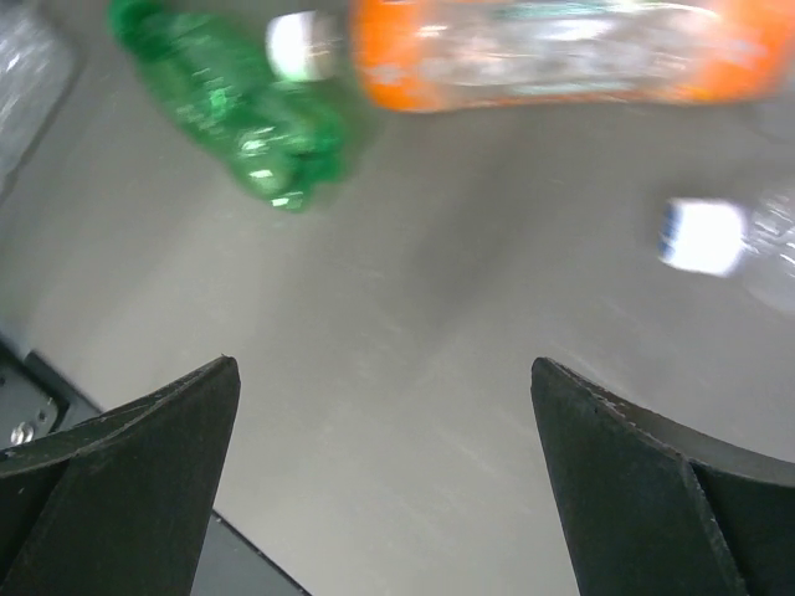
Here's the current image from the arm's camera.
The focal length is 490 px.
Operator: Which edge of the green bottle at (277, 135), left or right as the camera sees it, should a person grab to hold it at the end nearest the gripper? Return JSON.
Robot: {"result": "right"}
Operator: If the arm jogs its gripper a bit to the left in the camera image, does that move it toward or away from the green bottle at (277, 135)? Return JSON.
Robot: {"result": "toward"}
